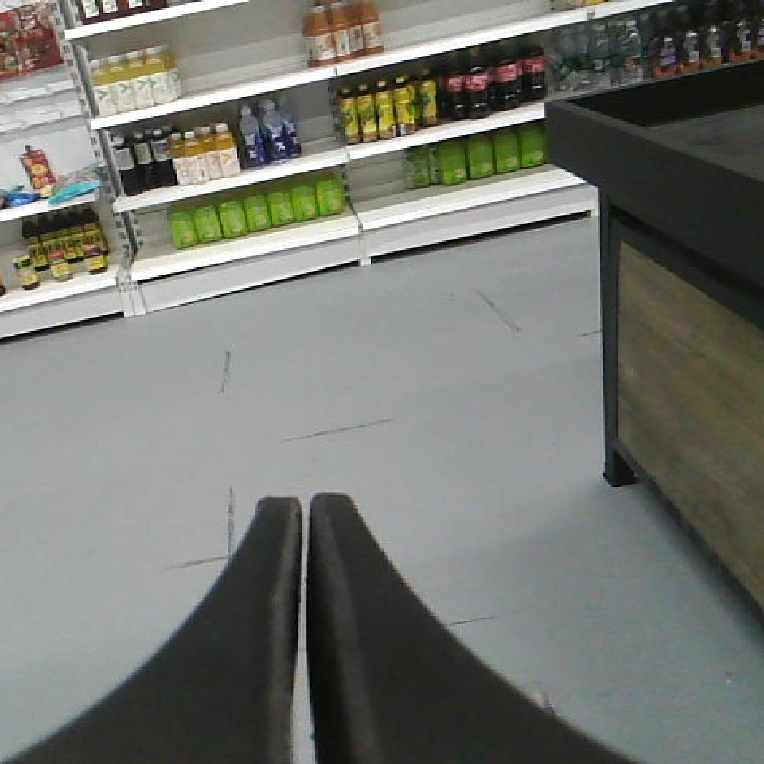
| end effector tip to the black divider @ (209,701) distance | 5.5 centimeters. |
